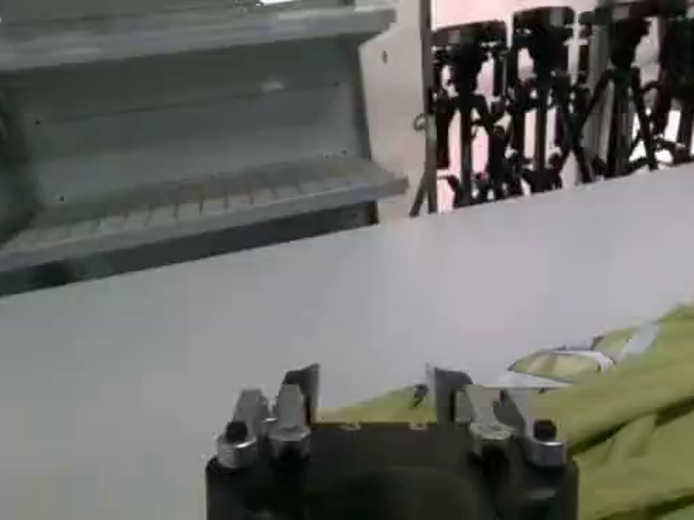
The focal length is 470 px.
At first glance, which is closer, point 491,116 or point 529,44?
point 491,116

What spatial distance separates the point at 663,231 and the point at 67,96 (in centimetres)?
131.6

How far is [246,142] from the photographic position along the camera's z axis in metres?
1.340

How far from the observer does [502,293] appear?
436 mm

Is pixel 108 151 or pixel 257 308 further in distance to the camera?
pixel 108 151

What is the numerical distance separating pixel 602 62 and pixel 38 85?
5.327 ft

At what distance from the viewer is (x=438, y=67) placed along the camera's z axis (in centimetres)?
129.1

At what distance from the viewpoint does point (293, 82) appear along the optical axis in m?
1.324

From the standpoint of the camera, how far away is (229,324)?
0.433 metres

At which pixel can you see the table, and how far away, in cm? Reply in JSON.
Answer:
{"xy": [248, 325], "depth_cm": 42.9}

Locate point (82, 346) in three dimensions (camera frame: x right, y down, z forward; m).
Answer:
(-0.242, 0.079, 0.423)

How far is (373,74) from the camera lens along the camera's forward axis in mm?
1360

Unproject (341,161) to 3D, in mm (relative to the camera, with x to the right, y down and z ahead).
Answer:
(-16, -282, 1345)

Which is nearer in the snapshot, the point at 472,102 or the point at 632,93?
the point at 472,102

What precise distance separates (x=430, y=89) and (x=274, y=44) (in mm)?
554

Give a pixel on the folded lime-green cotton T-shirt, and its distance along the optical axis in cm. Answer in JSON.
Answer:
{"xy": [686, 382], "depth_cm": 29.2}

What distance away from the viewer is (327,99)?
1364 millimetres

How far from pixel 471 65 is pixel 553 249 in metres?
0.850

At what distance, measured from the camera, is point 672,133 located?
1.554m
